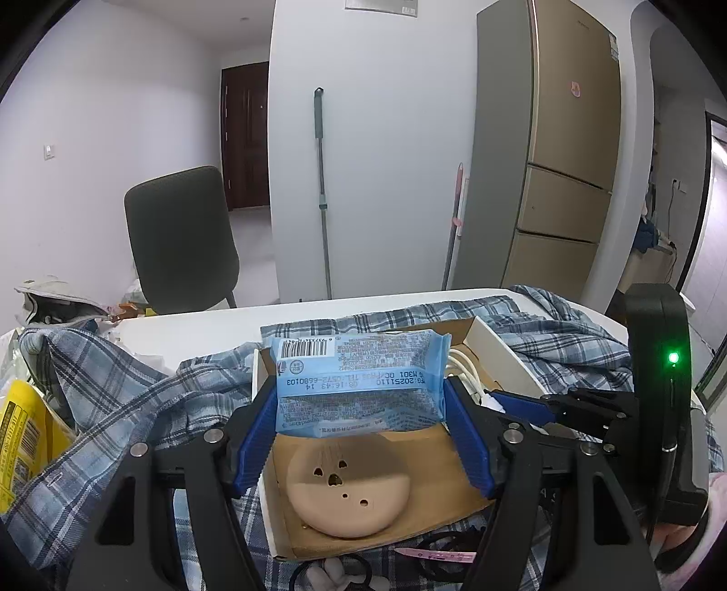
Prompt: Would a person carrying the light-blue soft packet over to the plaid shirt @ (x=216, y=380) have to move it toward the right or the left side of the photo?
Response: left

Prompt: Is the light-blue soft packet less wide than 2 centimetres?
Response: no

Prompt: If the robot picked up the plaid shirt @ (x=216, y=380) and carried it to the light-blue soft packet, would that object end up farther from the camera or closer to it than where it started?
Response: closer

